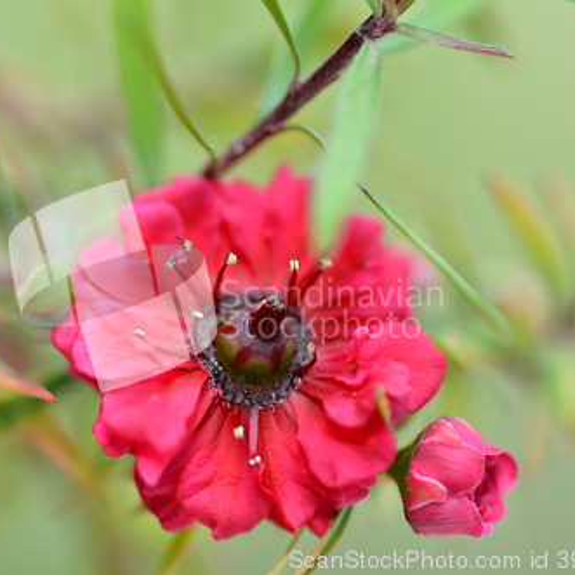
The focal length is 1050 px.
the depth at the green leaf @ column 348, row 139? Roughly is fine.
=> About 2in.
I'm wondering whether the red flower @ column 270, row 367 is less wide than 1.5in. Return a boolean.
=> True
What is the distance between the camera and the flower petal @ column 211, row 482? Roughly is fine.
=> I'd say 2in.
